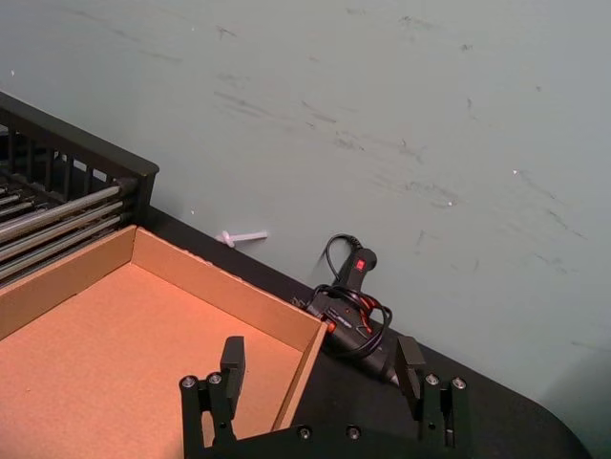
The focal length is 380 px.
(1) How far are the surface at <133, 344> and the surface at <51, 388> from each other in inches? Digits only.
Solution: 2.3
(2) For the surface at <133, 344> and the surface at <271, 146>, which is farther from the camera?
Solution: surface at <271, 146>
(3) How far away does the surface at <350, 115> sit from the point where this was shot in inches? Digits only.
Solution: 14.4
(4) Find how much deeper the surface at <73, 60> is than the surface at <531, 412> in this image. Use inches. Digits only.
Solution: 2.4
